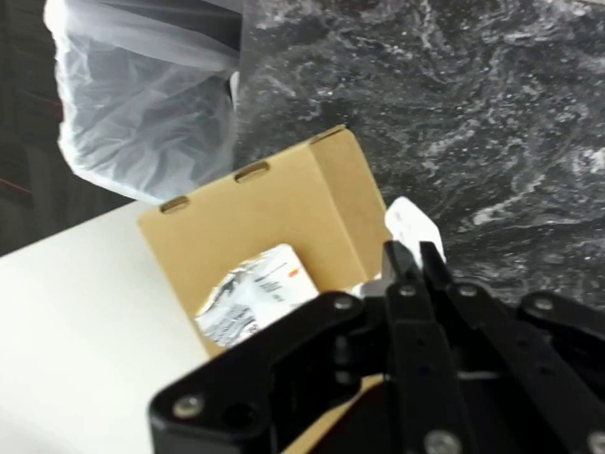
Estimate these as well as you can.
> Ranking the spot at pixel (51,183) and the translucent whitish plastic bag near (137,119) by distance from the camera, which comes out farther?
the spot at pixel (51,183)
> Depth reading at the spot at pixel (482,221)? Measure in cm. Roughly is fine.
approximately 39 centimetres
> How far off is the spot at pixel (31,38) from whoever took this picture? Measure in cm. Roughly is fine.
approximately 187 centimetres
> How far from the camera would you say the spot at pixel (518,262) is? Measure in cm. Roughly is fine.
approximately 39 centimetres
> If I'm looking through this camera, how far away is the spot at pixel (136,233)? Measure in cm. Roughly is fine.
approximately 116 centimetres
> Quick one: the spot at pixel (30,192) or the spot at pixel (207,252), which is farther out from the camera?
the spot at pixel (30,192)
